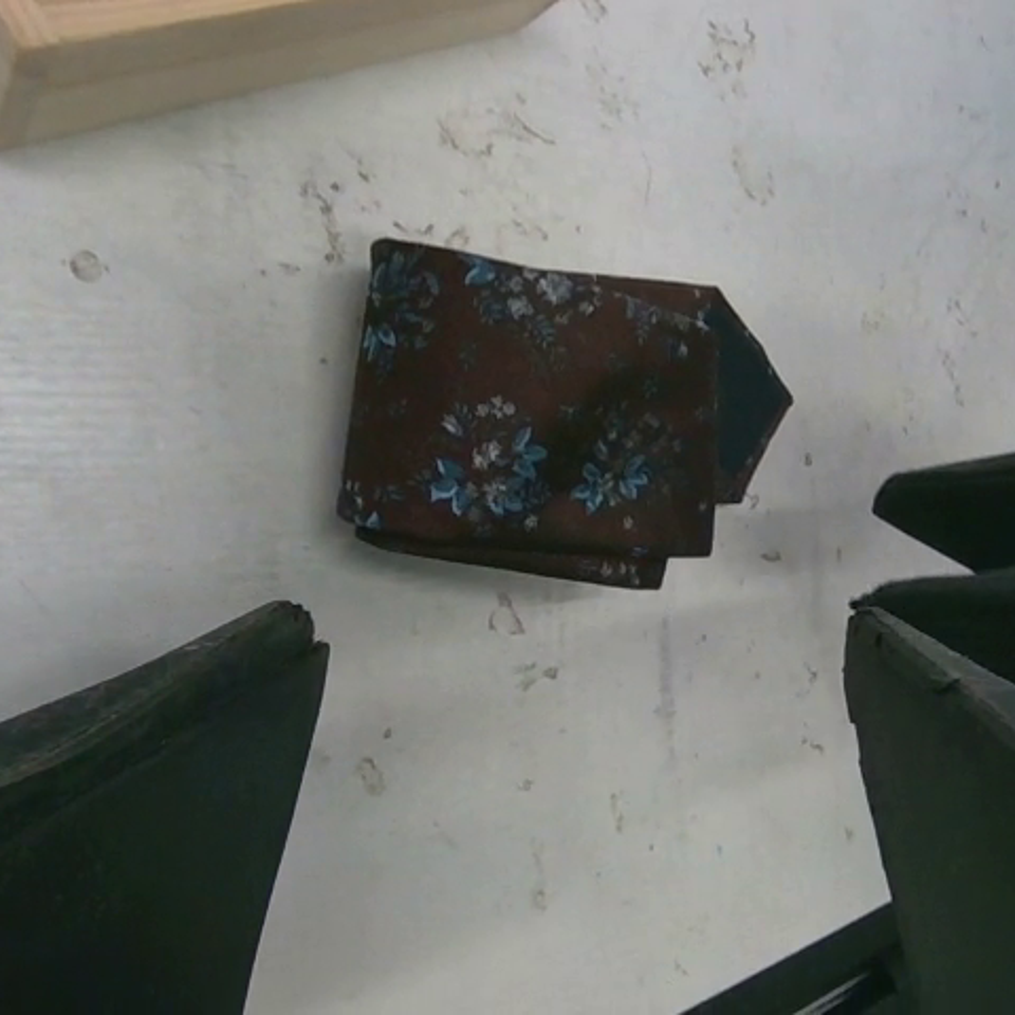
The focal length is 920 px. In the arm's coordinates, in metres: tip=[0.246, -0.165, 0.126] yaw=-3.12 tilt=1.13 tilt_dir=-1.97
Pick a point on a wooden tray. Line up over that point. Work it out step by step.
Wooden tray: at (56, 64)
Going straight down, the gripper lands at: (302, 610)
Gap right in the picture ≈ -0.069 m
Gap up in the picture ≈ 0.101 m
Picture right, in the arm's axes = (cos(yaw), sin(yaw)) = (cos(-3.12), sin(-3.12)) = (-1.000, -0.022)
Picture up, in the arm's axes = (-sin(yaw), cos(yaw)) = (0.022, -1.000)
Move = gap right × picture right + gap up × picture up = -0.069 × (-1.000, -0.022) + 0.101 × (0.022, -1.000) = (0.071, -0.099) m
Goal = tip + move = (0.246, -0.165) + (0.071, -0.099) = (0.317, -0.264) m
Distance to move = √(0.071² + (-0.099)²) = 0.122 m
Lined up to begin with (within 0.02 m)? 0.122 ≥ 0.02, so no
